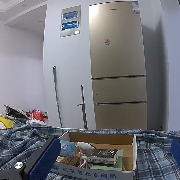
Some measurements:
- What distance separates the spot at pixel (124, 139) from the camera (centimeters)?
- 39.4 centimeters.
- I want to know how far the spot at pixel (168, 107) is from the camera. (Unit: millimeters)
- I'd estimate 1192 millimeters.
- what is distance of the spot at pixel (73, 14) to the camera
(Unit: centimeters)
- About 180.8 centimeters from the camera.
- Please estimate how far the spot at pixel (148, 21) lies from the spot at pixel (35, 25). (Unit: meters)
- It's about 2.681 meters.
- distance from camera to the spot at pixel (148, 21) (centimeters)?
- That's 153.0 centimeters.
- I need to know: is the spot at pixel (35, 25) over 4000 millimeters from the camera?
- no
